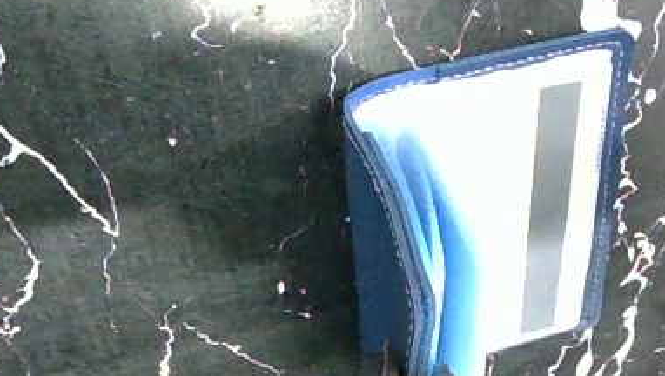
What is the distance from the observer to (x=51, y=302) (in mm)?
186

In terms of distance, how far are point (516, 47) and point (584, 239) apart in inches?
2.90

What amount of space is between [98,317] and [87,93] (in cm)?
5.9

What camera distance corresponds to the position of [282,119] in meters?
0.18

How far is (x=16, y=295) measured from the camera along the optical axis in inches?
7.16

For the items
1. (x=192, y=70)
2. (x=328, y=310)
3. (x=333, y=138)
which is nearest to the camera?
(x=192, y=70)

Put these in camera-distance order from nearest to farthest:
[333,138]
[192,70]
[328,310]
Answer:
[192,70] < [333,138] < [328,310]

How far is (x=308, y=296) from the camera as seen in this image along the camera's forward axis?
21.1 centimetres

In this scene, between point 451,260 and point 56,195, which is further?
point 56,195

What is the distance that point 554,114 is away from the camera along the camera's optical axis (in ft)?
0.67

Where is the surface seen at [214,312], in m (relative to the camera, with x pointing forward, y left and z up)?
(0.203, 0.031, -0.033)

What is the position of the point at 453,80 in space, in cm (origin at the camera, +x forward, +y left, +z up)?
(19.0, -3.1, 2.6)

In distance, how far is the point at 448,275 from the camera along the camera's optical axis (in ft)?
0.45

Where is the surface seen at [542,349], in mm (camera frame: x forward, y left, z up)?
(259, -75, -57)

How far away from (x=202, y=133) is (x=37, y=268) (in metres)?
0.05

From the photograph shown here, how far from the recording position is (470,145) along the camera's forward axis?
19.9cm

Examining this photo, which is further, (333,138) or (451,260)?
(333,138)

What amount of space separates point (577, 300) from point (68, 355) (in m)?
0.16

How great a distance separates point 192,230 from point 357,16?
6.5 centimetres

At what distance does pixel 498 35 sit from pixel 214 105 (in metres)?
0.07

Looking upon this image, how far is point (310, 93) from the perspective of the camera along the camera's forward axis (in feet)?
0.59

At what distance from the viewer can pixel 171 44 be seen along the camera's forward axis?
0.17 metres
